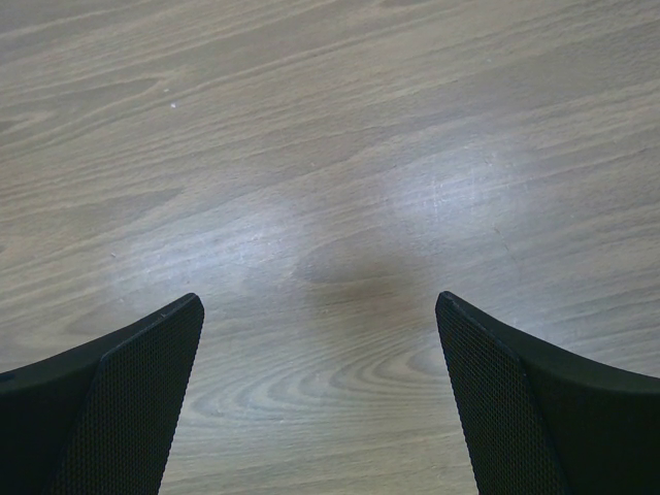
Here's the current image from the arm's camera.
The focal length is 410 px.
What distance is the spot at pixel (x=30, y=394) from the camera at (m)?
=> 0.067 meters
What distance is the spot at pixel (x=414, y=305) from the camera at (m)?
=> 0.235 meters
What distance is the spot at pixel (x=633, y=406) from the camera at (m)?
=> 0.052 meters
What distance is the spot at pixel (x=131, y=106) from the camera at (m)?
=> 0.257 meters
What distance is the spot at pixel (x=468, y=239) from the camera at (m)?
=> 0.231 meters
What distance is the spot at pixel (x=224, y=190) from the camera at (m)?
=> 0.249 meters
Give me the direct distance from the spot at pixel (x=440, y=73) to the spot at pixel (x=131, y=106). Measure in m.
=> 0.193 meters
